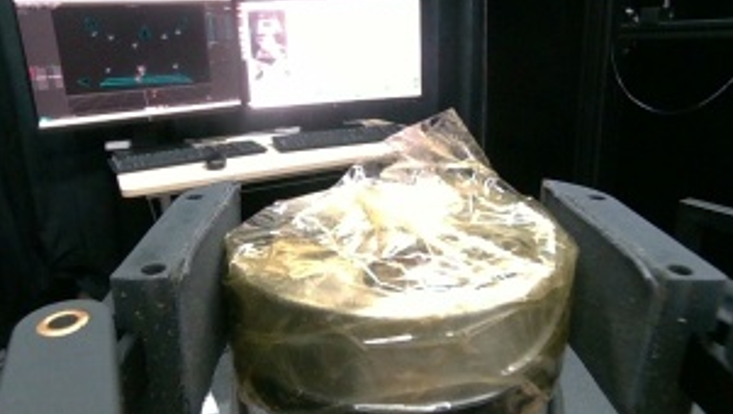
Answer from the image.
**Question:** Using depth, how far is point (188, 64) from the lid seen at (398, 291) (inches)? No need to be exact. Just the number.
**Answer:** 77

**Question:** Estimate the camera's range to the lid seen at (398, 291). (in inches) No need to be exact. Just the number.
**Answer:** 3

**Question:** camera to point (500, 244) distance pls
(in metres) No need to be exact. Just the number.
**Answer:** 0.08

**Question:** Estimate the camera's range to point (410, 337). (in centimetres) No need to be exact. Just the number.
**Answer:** 7

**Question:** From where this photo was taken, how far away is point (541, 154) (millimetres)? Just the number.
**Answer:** 1356

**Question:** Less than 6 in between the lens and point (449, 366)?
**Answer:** yes

